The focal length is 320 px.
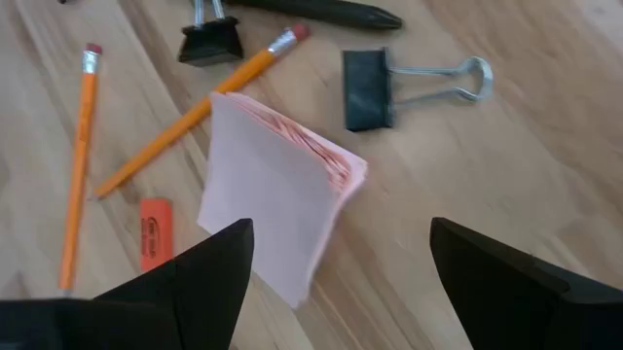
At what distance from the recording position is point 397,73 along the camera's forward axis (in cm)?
13.3

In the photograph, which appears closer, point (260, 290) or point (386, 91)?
point (386, 91)

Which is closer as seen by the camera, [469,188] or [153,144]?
[469,188]

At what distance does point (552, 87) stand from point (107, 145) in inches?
9.73

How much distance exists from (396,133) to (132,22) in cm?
18.3

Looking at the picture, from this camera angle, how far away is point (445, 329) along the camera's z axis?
129 millimetres

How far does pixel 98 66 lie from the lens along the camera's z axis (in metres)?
0.214

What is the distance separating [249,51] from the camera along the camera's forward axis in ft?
0.535

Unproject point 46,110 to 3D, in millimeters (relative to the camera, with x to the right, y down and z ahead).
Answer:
(-210, -51, 242)

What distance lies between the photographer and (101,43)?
0.213m

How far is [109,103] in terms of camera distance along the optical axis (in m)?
0.210

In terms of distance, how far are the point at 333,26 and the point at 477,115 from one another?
7.4 cm

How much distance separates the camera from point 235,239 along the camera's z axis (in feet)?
0.285

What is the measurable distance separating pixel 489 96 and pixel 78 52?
26.6cm

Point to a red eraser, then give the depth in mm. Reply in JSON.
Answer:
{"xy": [155, 233], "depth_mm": 188}

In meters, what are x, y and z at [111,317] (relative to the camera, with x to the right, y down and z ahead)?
(-0.028, 0.019, 0.042)

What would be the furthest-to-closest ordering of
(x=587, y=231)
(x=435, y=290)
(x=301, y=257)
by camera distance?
(x=301, y=257)
(x=435, y=290)
(x=587, y=231)

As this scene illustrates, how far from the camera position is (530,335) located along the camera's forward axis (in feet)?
0.211
